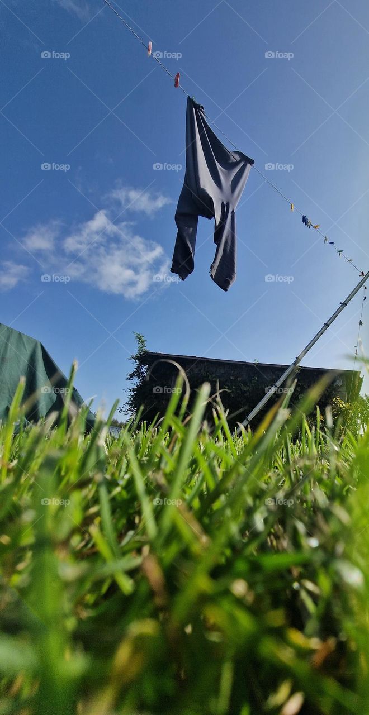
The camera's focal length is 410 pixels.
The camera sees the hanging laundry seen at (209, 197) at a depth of 1792 millimetres.
